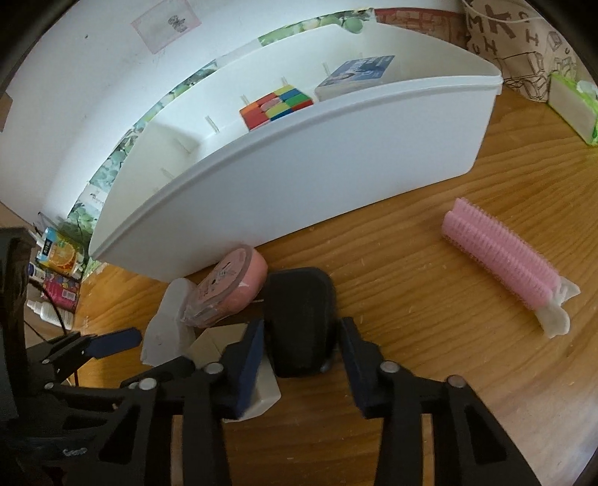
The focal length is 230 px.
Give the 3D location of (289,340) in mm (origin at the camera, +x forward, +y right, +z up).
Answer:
(112, -7, -39)

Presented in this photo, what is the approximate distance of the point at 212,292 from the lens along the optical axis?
14.0 centimetres

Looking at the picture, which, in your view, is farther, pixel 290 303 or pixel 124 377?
pixel 124 377

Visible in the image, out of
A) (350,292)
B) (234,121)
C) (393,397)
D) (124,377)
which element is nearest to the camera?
(393,397)

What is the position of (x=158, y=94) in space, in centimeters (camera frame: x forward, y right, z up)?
(20.3, -19.7, 23.2)

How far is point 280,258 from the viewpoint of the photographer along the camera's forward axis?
161mm

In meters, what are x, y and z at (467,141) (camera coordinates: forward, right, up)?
(0.099, 0.100, 0.075)

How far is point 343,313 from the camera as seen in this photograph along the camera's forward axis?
131 millimetres

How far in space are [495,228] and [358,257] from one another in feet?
0.288

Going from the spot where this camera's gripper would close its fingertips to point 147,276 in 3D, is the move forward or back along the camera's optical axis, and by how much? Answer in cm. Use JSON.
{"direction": "forward", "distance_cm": 3.9}

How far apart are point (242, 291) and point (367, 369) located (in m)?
0.083

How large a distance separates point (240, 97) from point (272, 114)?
0.162 meters

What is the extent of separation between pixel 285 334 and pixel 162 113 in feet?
1.095

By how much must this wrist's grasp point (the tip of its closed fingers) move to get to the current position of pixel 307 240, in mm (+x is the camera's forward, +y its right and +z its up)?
(30, 3, 53)

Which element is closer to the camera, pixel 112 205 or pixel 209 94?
pixel 112 205

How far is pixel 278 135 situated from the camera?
8.6 centimetres

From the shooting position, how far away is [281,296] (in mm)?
121

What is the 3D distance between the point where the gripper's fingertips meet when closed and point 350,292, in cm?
3.4

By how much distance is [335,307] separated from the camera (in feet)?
0.400

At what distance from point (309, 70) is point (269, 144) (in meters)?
0.248

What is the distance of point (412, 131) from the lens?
9.2 centimetres

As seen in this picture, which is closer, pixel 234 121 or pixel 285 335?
pixel 285 335

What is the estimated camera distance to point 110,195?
0.158 m

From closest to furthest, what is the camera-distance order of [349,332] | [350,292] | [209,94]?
[349,332], [350,292], [209,94]

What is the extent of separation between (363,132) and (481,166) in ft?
0.395

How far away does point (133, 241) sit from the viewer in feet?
0.399

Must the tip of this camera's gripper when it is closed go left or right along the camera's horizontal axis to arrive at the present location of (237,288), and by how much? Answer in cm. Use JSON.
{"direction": "left", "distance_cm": 3.9}
